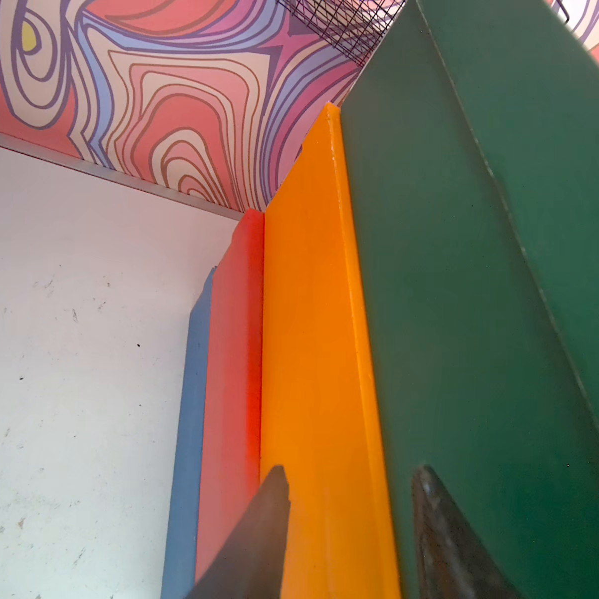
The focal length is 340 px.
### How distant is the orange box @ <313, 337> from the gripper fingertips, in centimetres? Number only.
10.9

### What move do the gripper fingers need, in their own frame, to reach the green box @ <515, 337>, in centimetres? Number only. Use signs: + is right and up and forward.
[+5.2, +3.0, +2.5]

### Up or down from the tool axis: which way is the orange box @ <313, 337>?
down

